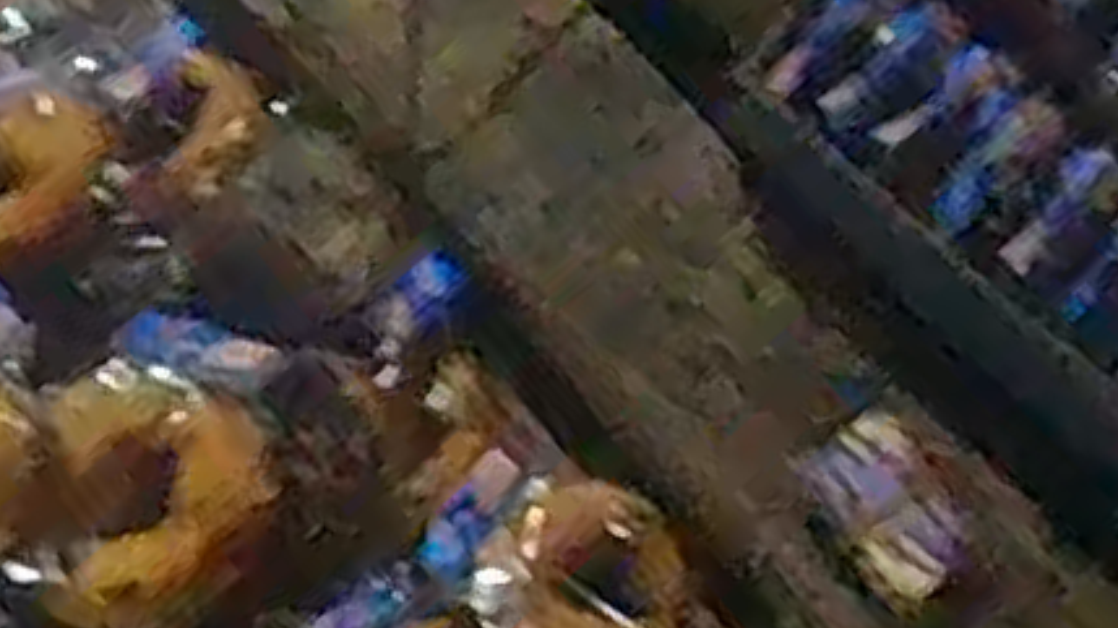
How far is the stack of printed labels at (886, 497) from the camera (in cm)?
59.7
